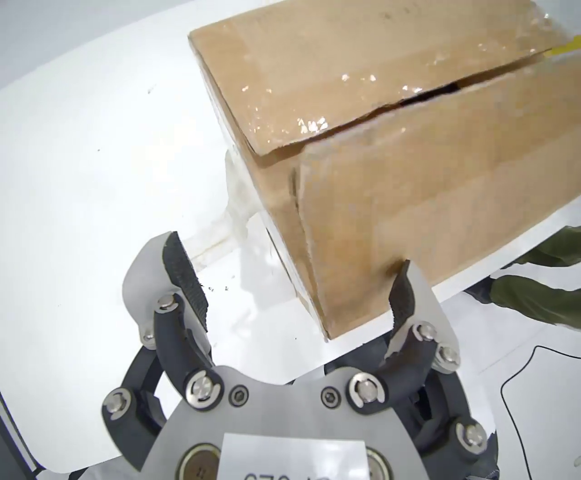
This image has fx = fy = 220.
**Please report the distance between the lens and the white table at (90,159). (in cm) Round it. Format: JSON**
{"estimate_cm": 30}

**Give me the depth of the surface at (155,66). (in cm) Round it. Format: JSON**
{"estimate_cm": 31}

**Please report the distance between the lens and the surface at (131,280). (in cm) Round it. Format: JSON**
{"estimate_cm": 8}

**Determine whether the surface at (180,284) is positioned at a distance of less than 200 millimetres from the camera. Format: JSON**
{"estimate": true}

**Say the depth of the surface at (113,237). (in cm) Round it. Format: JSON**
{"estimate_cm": 29}

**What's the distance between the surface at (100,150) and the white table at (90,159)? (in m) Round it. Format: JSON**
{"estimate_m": 0.02}

